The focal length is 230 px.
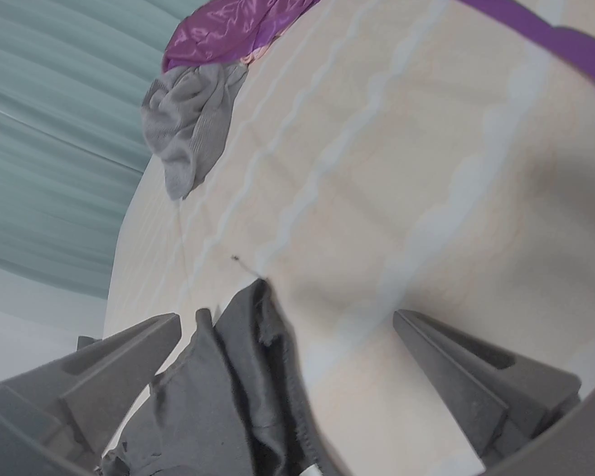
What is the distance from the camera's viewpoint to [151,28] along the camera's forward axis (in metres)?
0.83

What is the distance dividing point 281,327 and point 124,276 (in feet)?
2.42

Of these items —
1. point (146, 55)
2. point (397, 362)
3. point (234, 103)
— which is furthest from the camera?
point (146, 55)

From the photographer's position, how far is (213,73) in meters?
0.28

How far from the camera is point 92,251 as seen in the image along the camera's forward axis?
5.378 feet

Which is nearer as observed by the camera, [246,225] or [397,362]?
[397,362]

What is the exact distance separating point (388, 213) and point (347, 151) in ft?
0.16

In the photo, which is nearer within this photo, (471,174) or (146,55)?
(471,174)

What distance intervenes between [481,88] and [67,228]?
2.35 metres

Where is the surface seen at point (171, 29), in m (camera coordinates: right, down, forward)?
(-0.703, -1.141, 0.878)

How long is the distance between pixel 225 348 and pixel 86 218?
2.05 meters

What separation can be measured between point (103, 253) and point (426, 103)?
2.41 meters

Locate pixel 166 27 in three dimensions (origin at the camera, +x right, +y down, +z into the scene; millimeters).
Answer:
(-731, -1152, 862)

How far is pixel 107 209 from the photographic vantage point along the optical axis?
1465mm

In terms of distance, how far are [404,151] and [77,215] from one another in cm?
217.3

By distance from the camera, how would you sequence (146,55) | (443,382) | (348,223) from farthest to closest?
1. (146,55)
2. (348,223)
3. (443,382)

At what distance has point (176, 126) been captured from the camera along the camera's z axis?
0.862 ft

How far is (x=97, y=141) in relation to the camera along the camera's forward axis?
1.12m

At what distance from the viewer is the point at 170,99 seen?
0.24 m

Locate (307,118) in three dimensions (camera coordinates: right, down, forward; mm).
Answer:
(9, -91, 165)

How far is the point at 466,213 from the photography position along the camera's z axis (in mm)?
81

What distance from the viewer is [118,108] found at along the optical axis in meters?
1.05
